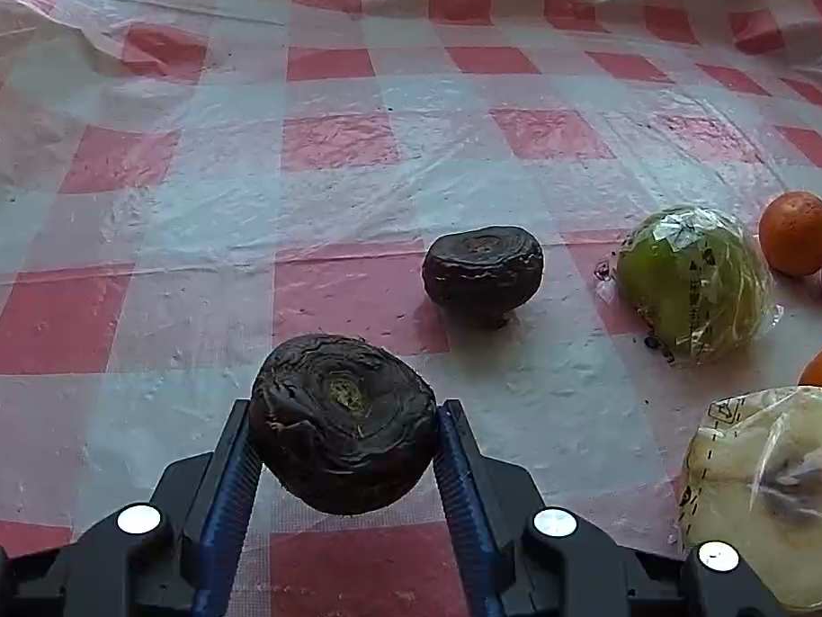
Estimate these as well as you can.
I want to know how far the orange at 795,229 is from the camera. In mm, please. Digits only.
175
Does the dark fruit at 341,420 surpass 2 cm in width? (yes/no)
yes
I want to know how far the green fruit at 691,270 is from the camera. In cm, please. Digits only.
15.3
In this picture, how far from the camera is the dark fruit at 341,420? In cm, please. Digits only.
10.7
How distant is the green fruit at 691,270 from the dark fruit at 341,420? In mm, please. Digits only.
124
